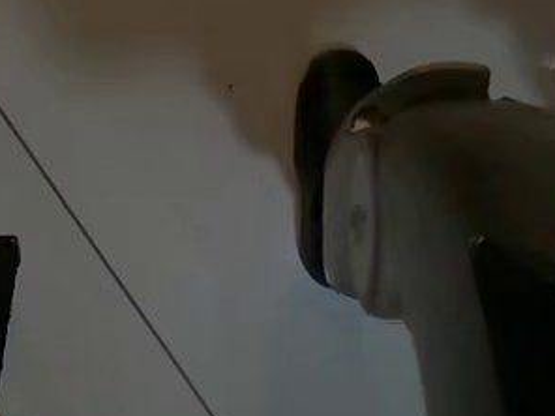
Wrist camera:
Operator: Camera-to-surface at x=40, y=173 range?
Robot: ~0.573 m
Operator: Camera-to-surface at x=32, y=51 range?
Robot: ~0.545 m
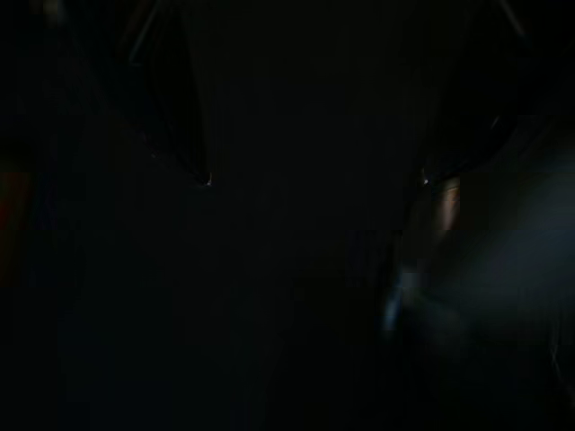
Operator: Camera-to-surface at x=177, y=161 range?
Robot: ~0.089 m
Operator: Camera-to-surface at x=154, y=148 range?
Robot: ~0.079 m
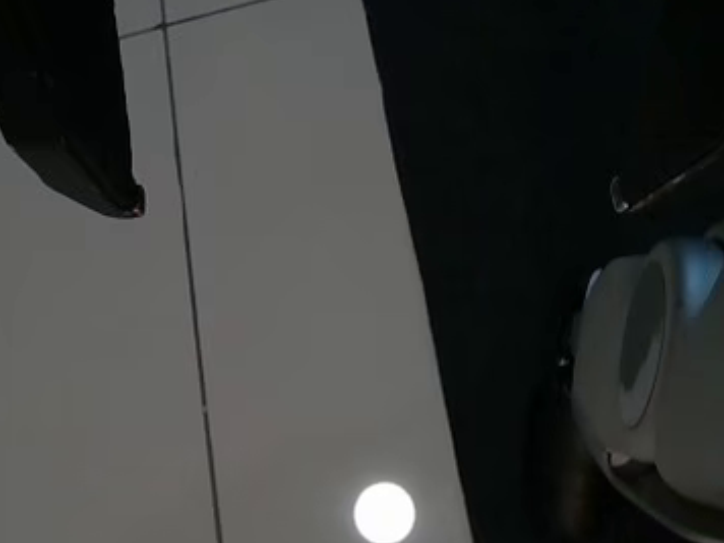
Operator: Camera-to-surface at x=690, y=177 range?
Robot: ~0.097 m
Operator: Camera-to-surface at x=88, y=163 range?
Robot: ~0.089 m
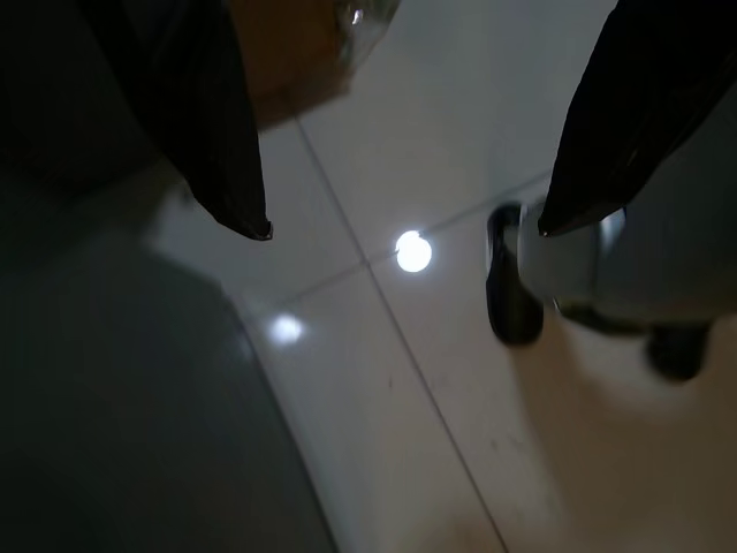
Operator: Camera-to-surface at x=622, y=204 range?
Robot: ~0.088 m
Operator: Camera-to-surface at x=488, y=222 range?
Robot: ~0.589 m
